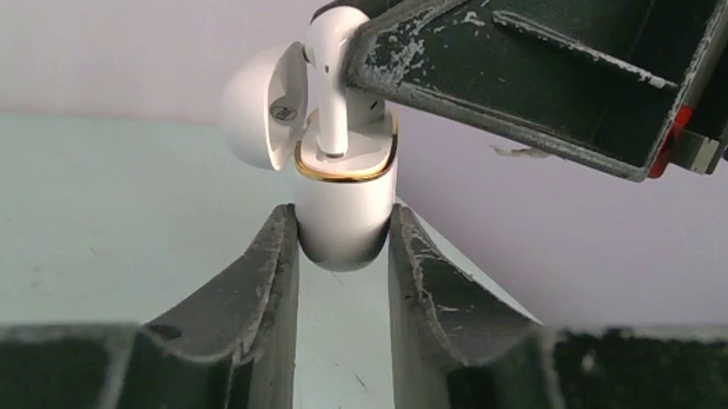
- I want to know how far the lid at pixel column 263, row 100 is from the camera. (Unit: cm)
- 12.5 cm
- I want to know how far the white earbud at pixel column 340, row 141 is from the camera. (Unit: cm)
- 12.7 cm
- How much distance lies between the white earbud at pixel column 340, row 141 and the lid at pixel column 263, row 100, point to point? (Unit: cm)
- 1.8 cm
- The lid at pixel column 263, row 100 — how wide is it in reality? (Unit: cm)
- 1.9 cm
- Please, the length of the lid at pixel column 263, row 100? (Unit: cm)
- 2.6 cm
